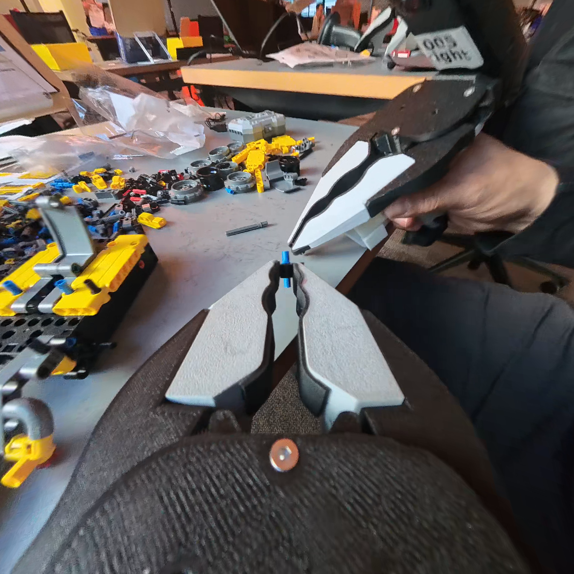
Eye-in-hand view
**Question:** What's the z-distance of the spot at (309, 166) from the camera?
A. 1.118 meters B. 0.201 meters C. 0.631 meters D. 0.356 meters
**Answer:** D

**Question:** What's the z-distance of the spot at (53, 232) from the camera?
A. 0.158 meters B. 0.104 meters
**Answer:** A

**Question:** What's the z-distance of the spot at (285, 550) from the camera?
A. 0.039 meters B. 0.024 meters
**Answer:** A

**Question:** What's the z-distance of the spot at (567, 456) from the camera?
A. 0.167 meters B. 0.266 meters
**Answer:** A

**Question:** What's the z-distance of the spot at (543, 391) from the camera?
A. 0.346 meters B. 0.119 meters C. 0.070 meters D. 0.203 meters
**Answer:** D

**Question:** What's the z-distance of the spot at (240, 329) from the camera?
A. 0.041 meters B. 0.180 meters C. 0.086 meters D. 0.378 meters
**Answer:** C

